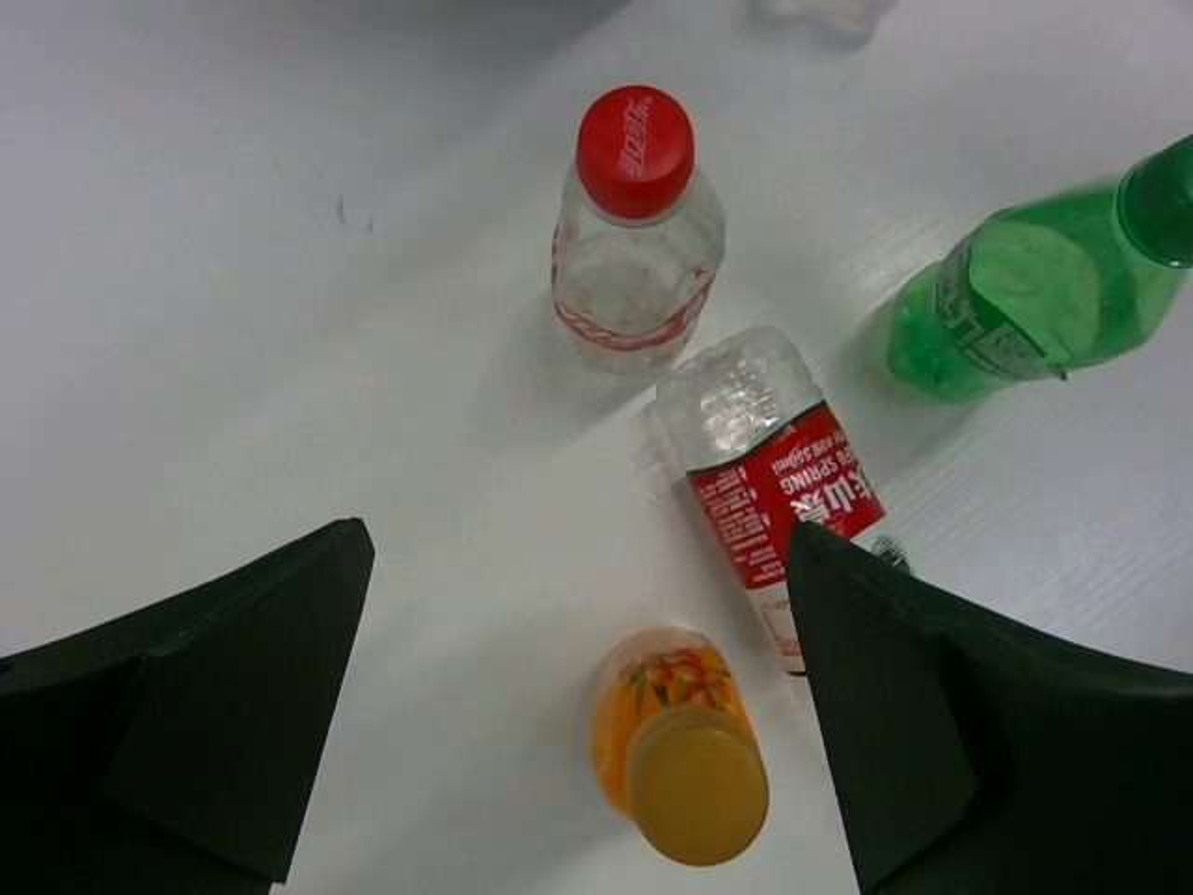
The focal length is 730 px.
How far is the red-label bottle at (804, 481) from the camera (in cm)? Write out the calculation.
Real span ~ 6.0 cm
Edge pixels: (717, 533), (854, 453)
Span in pixels = sqrt((854 - 717)**2 + (533 - 453)**2) = 159 px
Distance from the camera = focal length * real span / span in pixels = 730 * 6.0 / 159 = 27.5 cm
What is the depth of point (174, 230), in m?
0.34
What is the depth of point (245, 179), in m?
0.35
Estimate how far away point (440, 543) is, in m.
0.33
